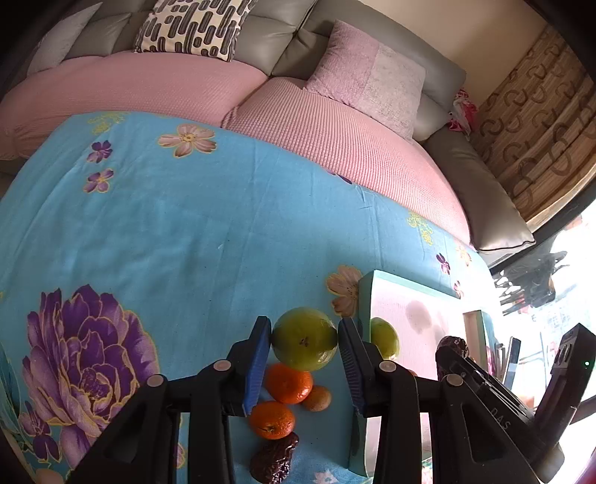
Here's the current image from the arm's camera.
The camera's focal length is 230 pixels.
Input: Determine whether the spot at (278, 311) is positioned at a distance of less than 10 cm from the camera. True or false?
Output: false
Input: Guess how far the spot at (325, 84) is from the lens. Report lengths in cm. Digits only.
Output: 52.5
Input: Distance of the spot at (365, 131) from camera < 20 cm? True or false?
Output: false
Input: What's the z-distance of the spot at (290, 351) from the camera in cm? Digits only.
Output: 10.5
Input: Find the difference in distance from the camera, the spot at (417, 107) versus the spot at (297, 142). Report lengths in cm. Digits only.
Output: 21.5
